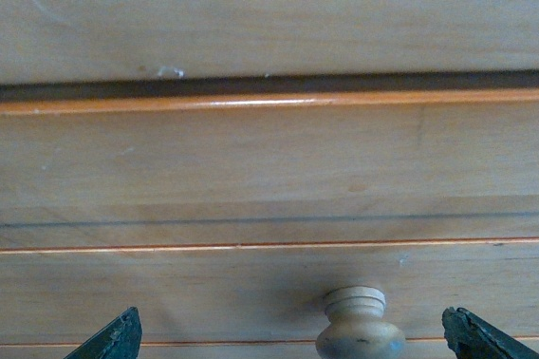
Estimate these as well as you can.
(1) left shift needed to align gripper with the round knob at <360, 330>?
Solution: No.
